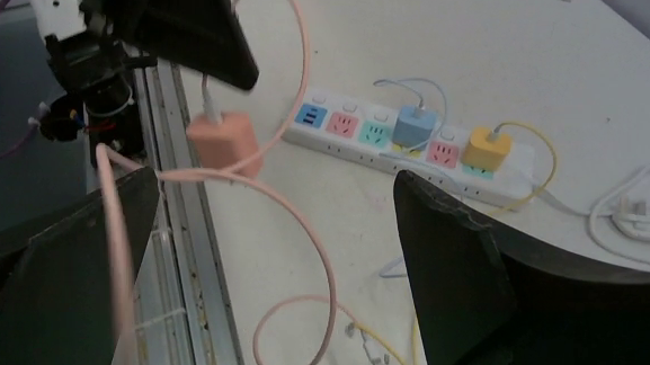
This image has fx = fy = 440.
Would an on-camera flash light the yellow plug at (486, 153) more strongly than the pink plug at (228, 142)?
Answer: no
If you push the power strip sideways from its right side, as seen from the camera, does it move away from the gripper or toward the gripper?
Answer: toward the gripper
If the left side of the image is trimmed away right up to the gripper, is the power strip removed?
Answer: no
Taking error as where the robot ended minus where it should be, in image x increasing rightward: if it should be at the yellow plug at (486, 153) but ended at the pink plug at (228, 142), is the error positive or negative?
Answer: negative
If this photo were printed on clear film and viewed from the back, would the pink plug at (228, 142) be on the left or right of the yellow plug at (486, 153)?
Answer: right
